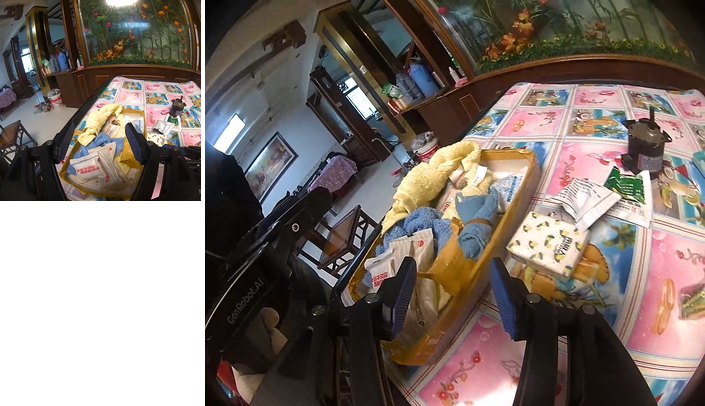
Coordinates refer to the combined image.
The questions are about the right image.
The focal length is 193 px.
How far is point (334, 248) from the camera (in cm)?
111.2
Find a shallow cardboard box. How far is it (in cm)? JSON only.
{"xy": [530, 171], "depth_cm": 21.9}
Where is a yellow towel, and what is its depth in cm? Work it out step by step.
Position in the image: (424, 178)
Endpoints: (412, 168), (436, 197)
Size in the image = sqrt((436 - 412)^2 + (197 - 168)^2) = 38 px
Actual size: about 5.8 cm
Distance = focal length * actual size / size in the image = 193 * 5.8 / 38 = 29.5 cm
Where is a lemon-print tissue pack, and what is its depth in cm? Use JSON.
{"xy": [548, 245], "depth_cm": 16.4}
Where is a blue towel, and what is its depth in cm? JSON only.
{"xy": [477, 216], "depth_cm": 18.9}
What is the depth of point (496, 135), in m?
0.392
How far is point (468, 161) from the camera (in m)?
0.278
